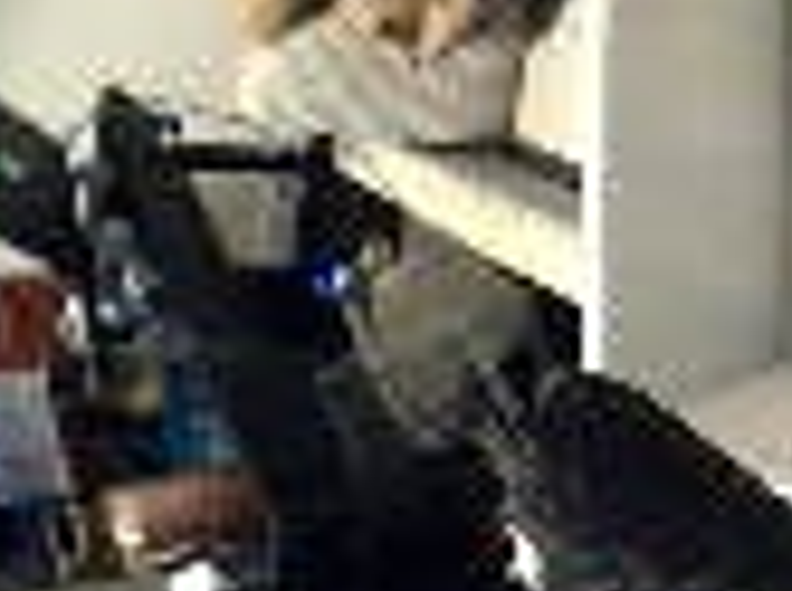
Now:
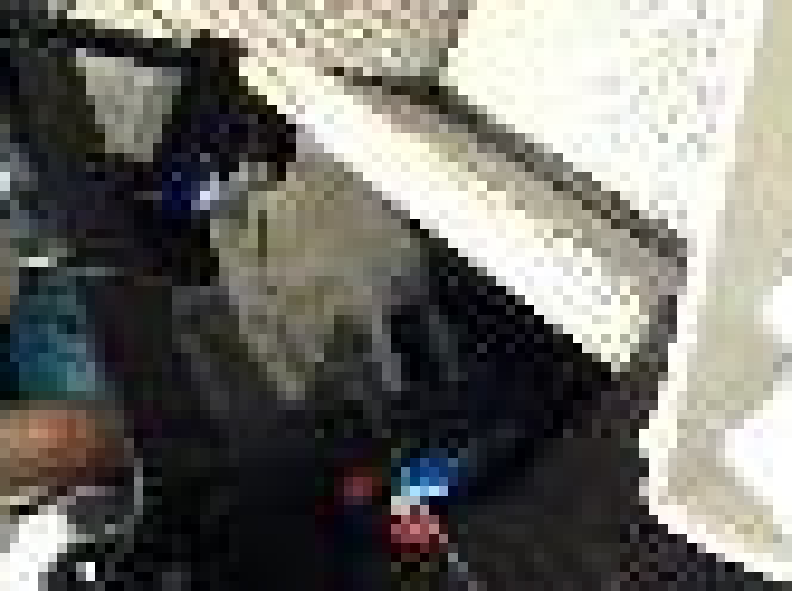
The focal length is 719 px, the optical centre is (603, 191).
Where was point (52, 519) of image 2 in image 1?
[199, 571]
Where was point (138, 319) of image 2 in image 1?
[276, 394]
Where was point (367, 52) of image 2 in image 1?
[438, 122]
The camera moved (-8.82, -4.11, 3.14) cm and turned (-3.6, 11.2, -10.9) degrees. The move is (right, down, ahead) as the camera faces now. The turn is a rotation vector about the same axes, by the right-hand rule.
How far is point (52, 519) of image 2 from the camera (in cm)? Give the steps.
Same point in image 1: (199, 571)
Lens distortion: too large to triangulate
Depth: about 50.0 cm
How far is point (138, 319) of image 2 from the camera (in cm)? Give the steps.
Same point in image 1: (276, 394)
Lens distortion: too large to triangulate
Depth: about 67.7 cm
